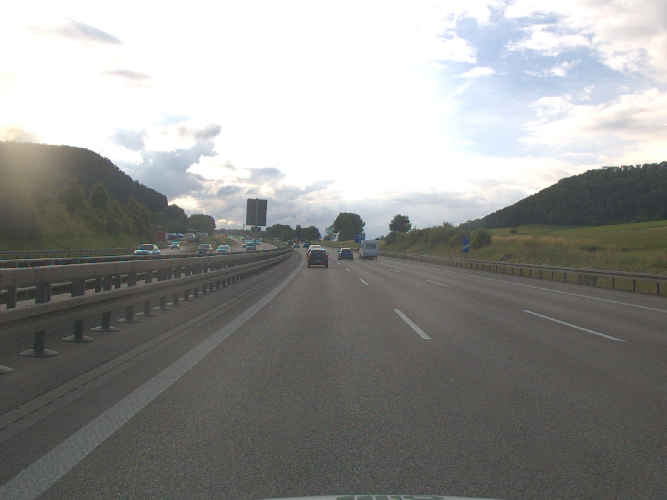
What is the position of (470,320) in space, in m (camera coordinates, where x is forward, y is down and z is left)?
(14.58, 1.46, -3.00)

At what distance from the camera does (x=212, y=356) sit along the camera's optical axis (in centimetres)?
931

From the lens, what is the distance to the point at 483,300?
20.2 metres

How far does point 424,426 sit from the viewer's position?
5785 millimetres

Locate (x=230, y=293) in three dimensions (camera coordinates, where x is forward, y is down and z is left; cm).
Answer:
(2180, 133, 330)

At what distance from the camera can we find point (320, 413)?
6302 millimetres

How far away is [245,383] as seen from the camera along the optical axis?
24.7ft

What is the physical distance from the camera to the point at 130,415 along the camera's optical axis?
20.1ft

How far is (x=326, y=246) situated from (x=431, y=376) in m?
43.5

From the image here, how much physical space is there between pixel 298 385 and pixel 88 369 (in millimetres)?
2690

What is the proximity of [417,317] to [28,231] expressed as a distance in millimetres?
56143

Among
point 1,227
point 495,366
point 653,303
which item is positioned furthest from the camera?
point 1,227

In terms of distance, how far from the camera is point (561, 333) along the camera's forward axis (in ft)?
40.6

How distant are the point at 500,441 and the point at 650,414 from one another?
1.91 meters

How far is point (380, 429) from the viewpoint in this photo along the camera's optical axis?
5769mm

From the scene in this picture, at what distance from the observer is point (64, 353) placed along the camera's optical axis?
9.13 metres

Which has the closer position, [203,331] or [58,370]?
[58,370]

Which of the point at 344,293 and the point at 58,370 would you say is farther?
the point at 344,293

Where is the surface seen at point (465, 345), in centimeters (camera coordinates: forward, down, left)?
(1085, 147, -214)

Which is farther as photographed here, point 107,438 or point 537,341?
point 537,341

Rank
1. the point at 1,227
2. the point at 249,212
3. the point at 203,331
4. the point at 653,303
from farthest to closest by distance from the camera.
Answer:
the point at 1,227 → the point at 249,212 → the point at 653,303 → the point at 203,331

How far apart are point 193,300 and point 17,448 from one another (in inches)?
525

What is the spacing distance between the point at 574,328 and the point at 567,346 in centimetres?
272
